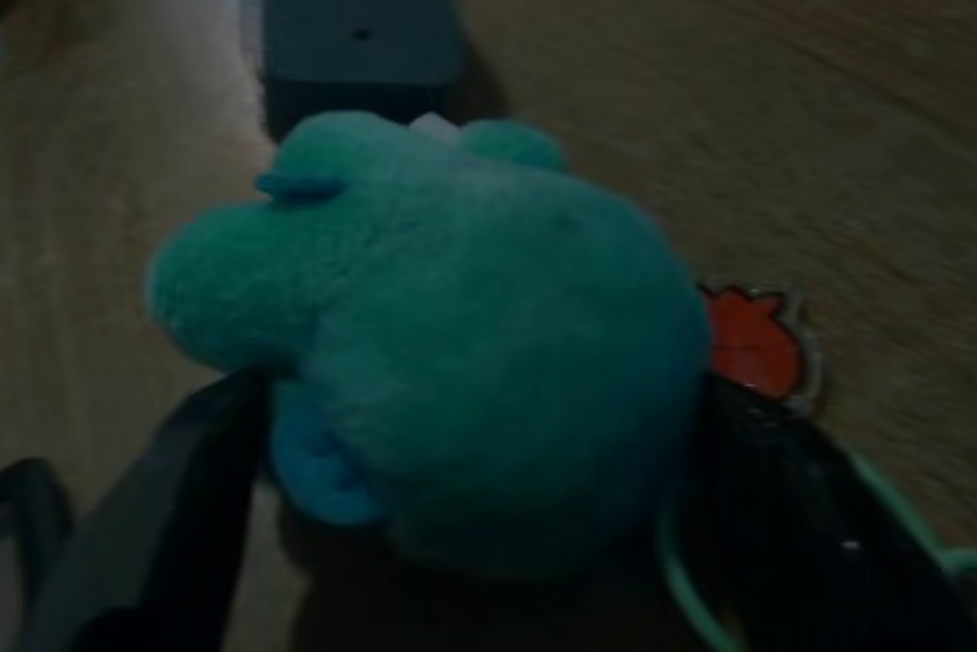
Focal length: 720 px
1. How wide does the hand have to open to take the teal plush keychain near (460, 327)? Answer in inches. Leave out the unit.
3.0
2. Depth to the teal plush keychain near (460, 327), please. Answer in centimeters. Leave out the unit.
9.0
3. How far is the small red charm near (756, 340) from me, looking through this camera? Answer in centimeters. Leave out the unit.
13.7
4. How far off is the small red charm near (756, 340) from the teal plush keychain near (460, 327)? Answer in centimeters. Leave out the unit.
7.5
